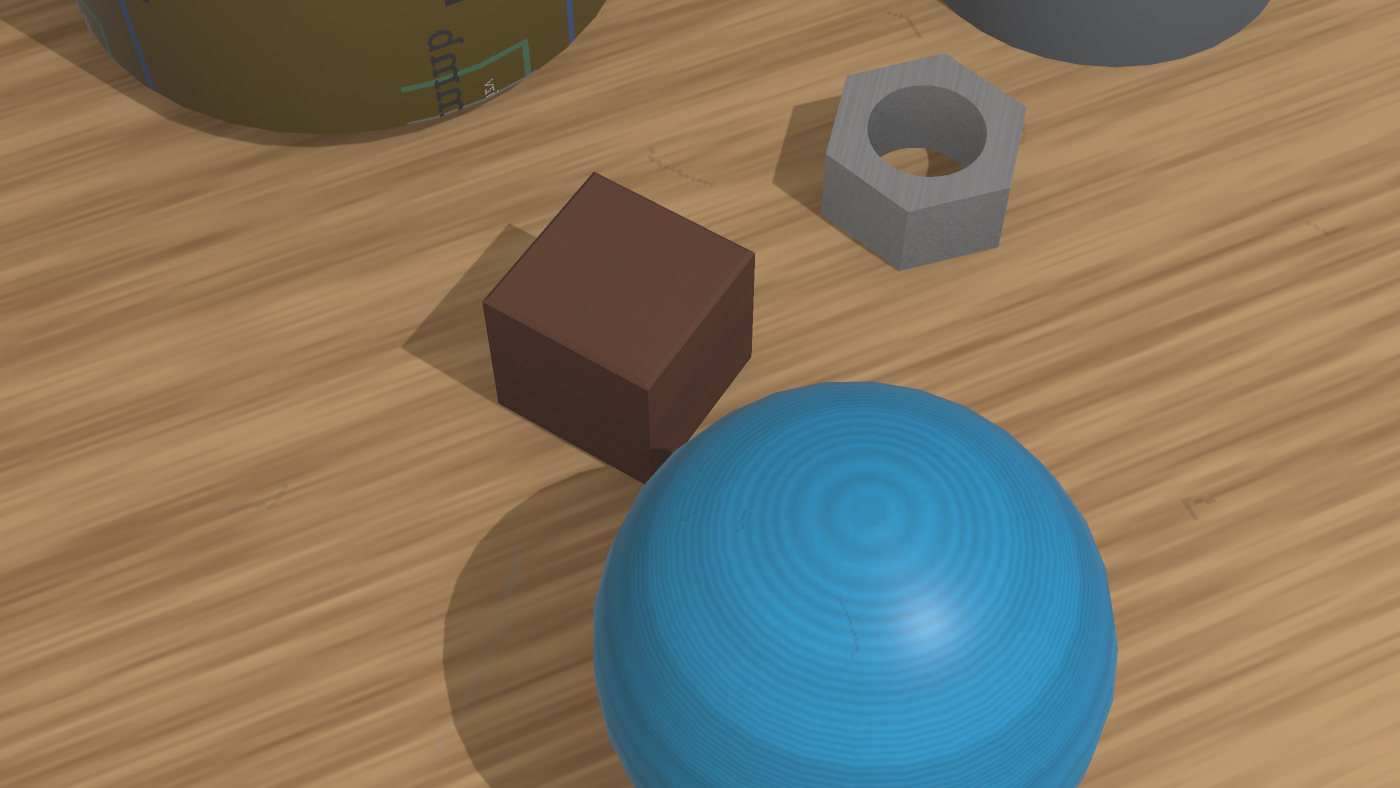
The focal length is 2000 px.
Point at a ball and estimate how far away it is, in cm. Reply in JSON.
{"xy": [854, 605], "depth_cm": 19.1}
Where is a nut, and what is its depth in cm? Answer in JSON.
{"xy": [926, 120], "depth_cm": 28.8}
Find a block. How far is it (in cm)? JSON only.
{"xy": [621, 326], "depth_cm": 24.6}
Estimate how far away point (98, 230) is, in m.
0.285
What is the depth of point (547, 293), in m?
0.248
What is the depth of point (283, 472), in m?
0.263
